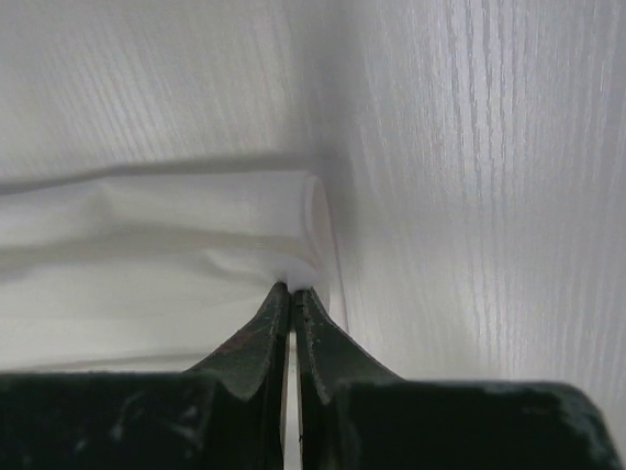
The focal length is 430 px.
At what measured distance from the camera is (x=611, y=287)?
162mm

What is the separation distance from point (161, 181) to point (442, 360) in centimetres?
14.1

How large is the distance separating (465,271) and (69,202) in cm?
15.2

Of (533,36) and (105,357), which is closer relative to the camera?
(533,36)

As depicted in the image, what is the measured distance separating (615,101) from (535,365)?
0.114 meters

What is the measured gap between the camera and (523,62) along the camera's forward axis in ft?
0.405

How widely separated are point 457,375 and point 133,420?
0.191 meters

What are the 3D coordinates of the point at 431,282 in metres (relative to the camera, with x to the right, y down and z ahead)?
(0.046, 0.019, 0.170)

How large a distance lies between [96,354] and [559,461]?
225 millimetres

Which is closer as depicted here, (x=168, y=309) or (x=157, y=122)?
(x=157, y=122)

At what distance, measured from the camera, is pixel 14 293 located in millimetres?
187

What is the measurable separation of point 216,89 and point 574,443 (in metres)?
0.132

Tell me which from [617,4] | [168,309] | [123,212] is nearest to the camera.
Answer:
[617,4]

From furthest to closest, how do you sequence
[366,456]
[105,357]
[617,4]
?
1. [105,357]
2. [617,4]
3. [366,456]

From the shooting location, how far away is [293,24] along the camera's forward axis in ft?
0.407

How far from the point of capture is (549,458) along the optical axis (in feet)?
0.101

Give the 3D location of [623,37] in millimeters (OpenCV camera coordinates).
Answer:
(85, -54, 118)

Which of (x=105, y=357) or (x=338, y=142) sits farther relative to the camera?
(x=105, y=357)

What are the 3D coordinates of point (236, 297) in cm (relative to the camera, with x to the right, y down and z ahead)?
(-3.1, 2.6, 17.7)

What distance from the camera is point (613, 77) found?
123 mm

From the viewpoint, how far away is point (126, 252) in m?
0.168

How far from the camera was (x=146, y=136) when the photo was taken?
5.83 inches

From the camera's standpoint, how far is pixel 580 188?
0.467 ft
